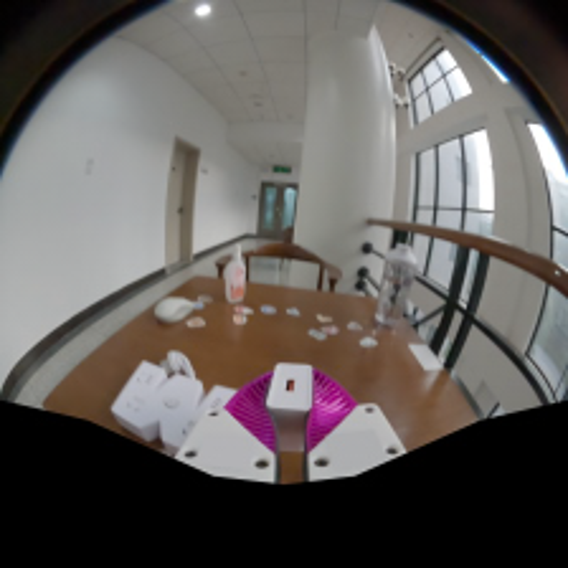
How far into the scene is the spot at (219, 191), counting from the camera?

~4.47 m

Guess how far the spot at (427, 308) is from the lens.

~3.85 m

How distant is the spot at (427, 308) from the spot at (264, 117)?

~5.34 m

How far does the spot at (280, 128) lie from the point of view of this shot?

~4.17 m

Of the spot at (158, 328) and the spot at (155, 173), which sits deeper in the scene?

the spot at (155, 173)

